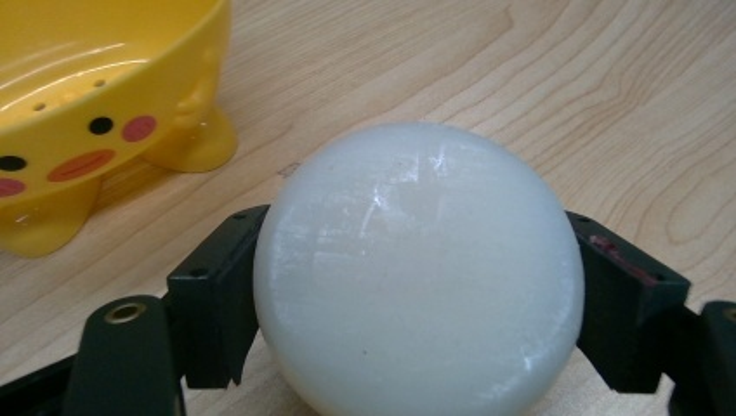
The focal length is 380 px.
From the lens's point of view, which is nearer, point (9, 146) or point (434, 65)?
point (9, 146)

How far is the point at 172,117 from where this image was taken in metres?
0.113

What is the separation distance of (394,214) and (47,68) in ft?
0.472

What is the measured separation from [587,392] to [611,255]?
0.065 metres

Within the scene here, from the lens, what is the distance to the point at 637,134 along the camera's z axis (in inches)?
6.28

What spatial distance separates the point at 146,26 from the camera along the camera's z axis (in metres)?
0.137

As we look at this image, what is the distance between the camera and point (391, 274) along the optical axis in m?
0.066

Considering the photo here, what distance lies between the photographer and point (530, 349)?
0.062 m

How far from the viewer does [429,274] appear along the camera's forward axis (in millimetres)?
66

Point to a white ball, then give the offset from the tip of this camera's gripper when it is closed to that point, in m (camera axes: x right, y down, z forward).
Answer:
(417,267), offset (-0.001, 0.003, -0.047)

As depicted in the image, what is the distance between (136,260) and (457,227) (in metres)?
0.115

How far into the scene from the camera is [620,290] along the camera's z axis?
0.068m

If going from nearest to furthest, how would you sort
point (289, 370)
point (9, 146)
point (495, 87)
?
point (289, 370) → point (9, 146) → point (495, 87)

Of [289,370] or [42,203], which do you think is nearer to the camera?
[289,370]

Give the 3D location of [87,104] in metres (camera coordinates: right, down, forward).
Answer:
(-0.069, -0.025, 0.091)

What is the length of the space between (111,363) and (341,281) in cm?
3.5

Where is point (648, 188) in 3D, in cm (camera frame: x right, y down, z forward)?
(11.0, -0.8, 14.7)

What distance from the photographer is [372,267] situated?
0.067 meters

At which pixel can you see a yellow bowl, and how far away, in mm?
(85, 111), 92 mm
